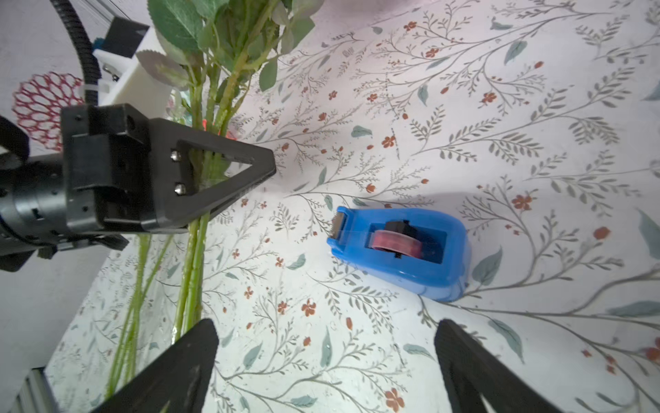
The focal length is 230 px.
Q: Must the jaws be moved left so they line up with the blue tape dispenser at pixel (399, 250)? Write 1 for yes and 0 for no.
A: 0
Q: I want to know how far the stems at pixel (197, 250) is from the camera. Round it.
A: 15 cm
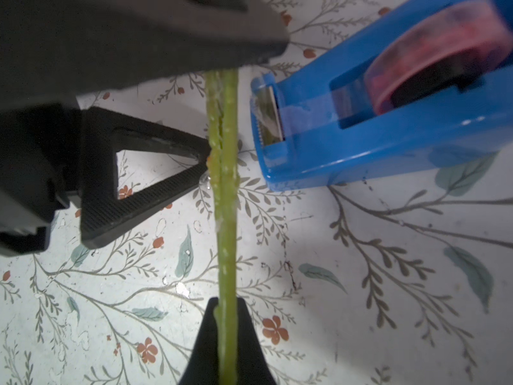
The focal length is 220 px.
Q: Must the jaws be moved left so they line up with the tape at pixel (441, 43)? Write 1 for yes and 0 for no.
A: 0
Q: I want to know how far the tape at pixel (441, 43) is from the camera. Round it.
A: 7 cm
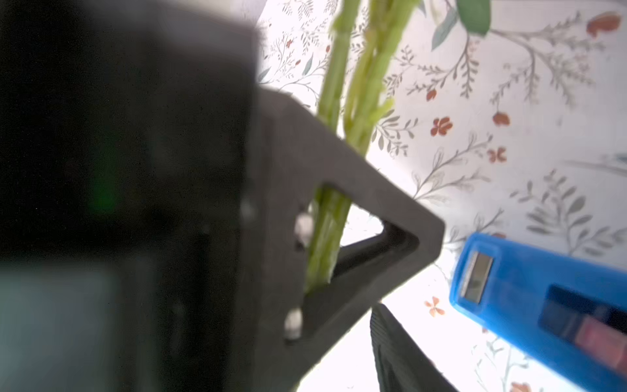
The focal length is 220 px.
Q: Must the jaws be moved left so they line up with the blue tape dispenser at pixel (542, 298)? Write 1 for yes and 0 for no.
A: 0
Q: I want to know how far the blue tape dispenser at pixel (542, 298) is from the camera. Round it.
A: 11 cm
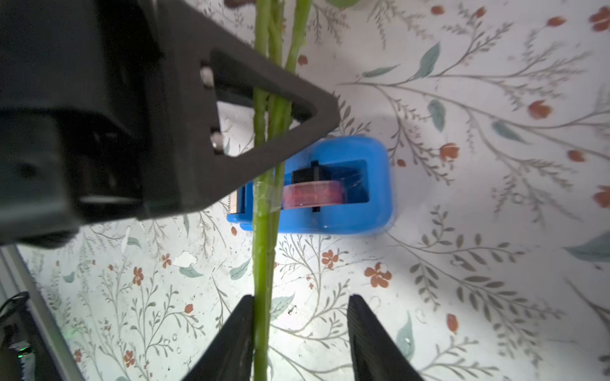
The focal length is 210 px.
Q: Must the jaws be moved left so they line up with the stems? Write 1 for yes and 0 for no.
A: 1
Q: I want to know how far the stems is from the camera. Round it.
A: 10 cm
